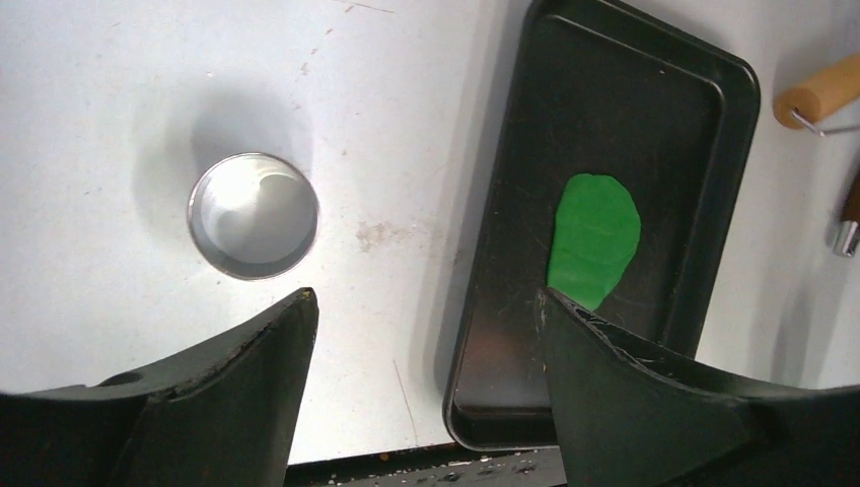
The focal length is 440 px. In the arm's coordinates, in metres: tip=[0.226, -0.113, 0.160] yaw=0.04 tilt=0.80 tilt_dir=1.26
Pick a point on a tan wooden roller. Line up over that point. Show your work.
Tan wooden roller: pixel (829, 90)
Spot straight below the gripper: (350, 240)
Gap right in the image ≈ 0.418 m
Gap up in the image ≈ 0.117 m
Image right, in the arm's axes = (cos(yaw), sin(yaw)) = (cos(0.04), sin(0.04)) = (0.999, 0.040)
Image up, in the arm's axes = (-sin(yaw), cos(yaw)) = (-0.040, 0.999)
Move = gap right × image right + gap up × image up = 0.418 × (0.999, 0.040) + 0.117 × (-0.040, 0.999) = (0.413, 0.134) m
Goal = tip + move = (0.226, -0.113) + (0.413, 0.134) = (0.639, 0.021) m
Distance to move = √(0.413² + 0.134²) = 0.434 m
Already lined up (within 0.02 m)? 0.434 ≥ 0.02, so no
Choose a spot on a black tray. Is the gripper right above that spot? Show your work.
Black tray: pixel (634, 100)
Spot straight below the gripper: (350, 240)
Gap right in the image ≈ 0.235 m
Gap up in the image ≈ 0.105 m
Image right, in the arm's axes = (cos(yaw), sin(yaw)) = (cos(0.04), sin(0.04)) = (0.999, 0.040)
Image up, in the arm's axes = (-sin(yaw), cos(yaw)) = (-0.040, 0.999)
Move = gap right × image right + gap up × image up = 0.235 × (0.999, 0.040) + 0.105 × (-0.040, 0.999) = (0.231, 0.114) m
Goal = tip + move = (0.226, -0.113) + (0.231, 0.114) = (0.457, 0.001) m
Distance to move = √(0.231² + 0.114²) = 0.258 m
Lined up (within 0.02 m)? 0.258 ≥ 0.02, so no
